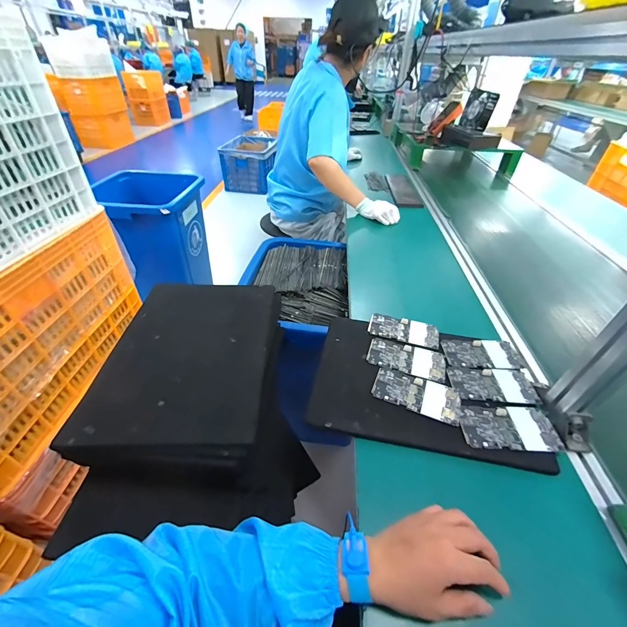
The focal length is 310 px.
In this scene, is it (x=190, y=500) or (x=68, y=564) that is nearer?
(x=68, y=564)

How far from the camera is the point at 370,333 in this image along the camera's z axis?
0.595 metres

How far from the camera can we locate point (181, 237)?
1518 millimetres

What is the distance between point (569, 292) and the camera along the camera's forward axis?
1343mm

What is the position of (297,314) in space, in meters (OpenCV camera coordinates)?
(-0.042, 0.002, 0.812)

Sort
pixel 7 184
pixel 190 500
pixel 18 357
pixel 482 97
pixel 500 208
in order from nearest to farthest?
pixel 190 500 < pixel 7 184 < pixel 18 357 < pixel 482 97 < pixel 500 208

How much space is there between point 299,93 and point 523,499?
4.333 ft

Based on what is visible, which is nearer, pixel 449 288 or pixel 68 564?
pixel 68 564

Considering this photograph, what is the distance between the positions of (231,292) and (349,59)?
3.408 ft

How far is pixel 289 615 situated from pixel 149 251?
60.25 inches

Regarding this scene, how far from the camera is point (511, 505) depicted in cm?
37.4

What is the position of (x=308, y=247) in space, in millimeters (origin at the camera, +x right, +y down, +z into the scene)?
(-16, -218, 1014)

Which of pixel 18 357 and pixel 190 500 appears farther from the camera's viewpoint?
pixel 18 357

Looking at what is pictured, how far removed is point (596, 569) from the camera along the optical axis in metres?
0.334

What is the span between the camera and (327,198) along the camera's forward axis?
1338 mm

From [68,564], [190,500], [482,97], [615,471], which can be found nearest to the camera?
[68,564]

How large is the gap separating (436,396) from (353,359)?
14.7 centimetres

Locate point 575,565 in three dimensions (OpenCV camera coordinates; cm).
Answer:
(28.5, 27.4, 33.2)

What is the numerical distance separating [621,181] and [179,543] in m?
2.727

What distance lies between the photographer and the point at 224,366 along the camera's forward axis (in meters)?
0.485

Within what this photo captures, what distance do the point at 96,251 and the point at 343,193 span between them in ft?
2.576

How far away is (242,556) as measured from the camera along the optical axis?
31.8cm

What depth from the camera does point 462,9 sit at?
1930 millimetres
